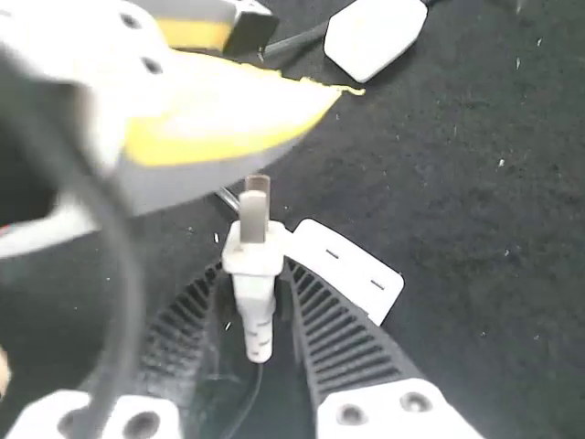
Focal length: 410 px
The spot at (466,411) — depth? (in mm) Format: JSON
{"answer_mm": 165}
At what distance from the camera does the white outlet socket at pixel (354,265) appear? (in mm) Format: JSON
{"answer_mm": 166}
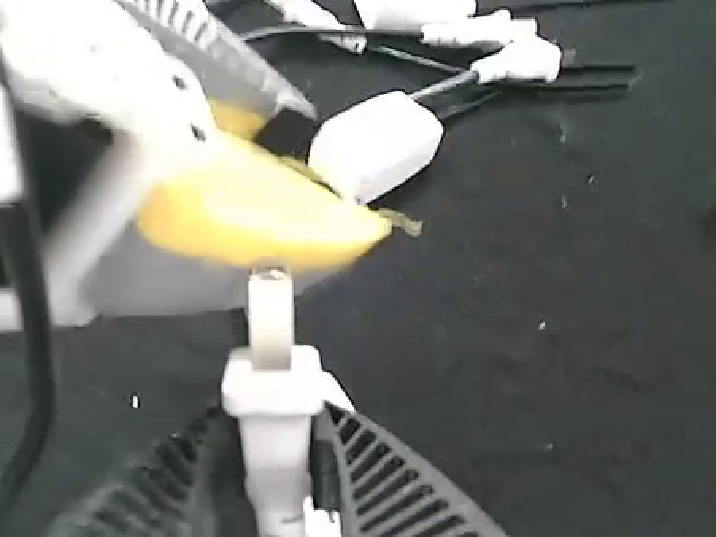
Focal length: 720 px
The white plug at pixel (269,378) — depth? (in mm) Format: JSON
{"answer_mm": 108}
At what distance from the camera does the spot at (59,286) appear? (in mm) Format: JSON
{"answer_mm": 83}
